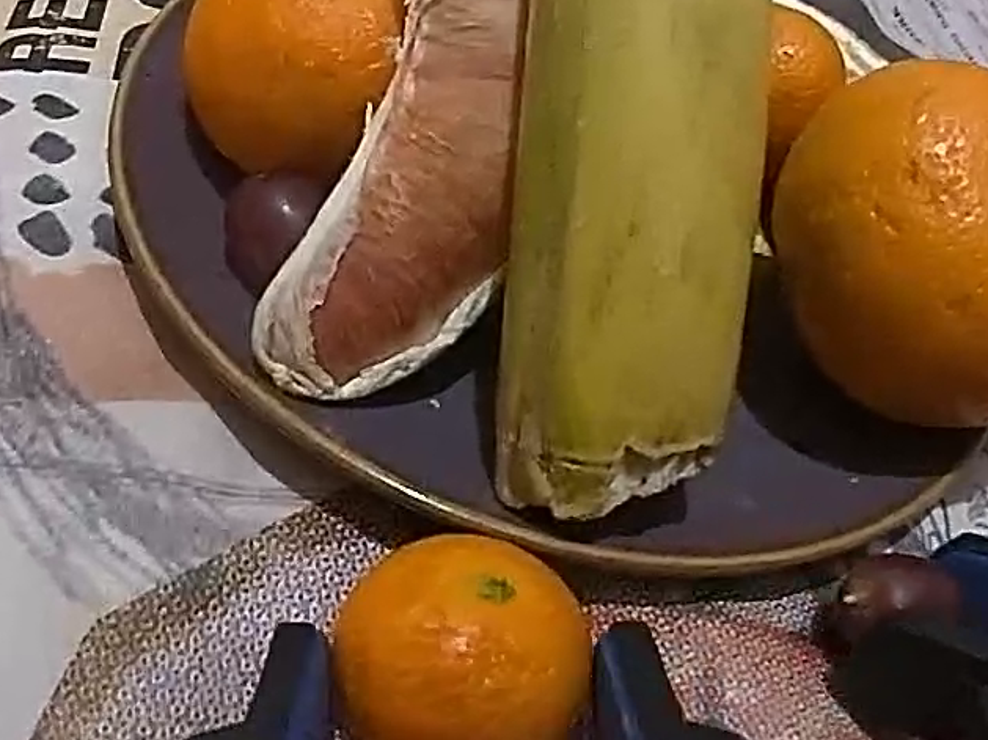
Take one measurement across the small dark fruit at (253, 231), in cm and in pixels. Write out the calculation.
Physical span ≈ 1.9 cm
Edges: (229, 265), (295, 175)
Span in pixels = √((295 - 229)² + (265 - 175)²) = 112 px
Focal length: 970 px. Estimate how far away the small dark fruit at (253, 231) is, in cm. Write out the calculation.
Distance = focal length × physical span / span in pixels = 970 × 1.9 / 112 = 16.5 cm
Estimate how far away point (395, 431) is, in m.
0.15
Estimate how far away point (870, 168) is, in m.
0.14
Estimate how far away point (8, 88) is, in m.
0.18
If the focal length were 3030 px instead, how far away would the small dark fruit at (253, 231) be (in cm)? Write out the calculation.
Distance = focal length × physical span / span in pixels = 3030 × 1.9 / 112 = 51.4 cm
